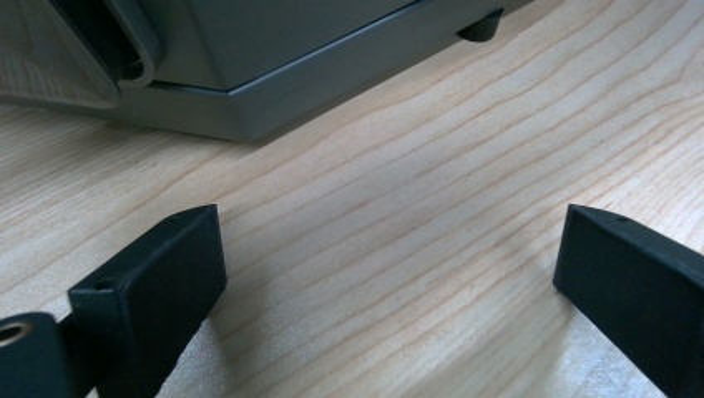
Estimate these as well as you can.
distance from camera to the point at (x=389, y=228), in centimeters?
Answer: about 13.0 cm
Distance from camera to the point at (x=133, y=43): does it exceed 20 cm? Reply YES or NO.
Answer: NO
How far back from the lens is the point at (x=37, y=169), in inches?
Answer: about 5.7 in
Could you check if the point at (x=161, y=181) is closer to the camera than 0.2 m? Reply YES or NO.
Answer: YES
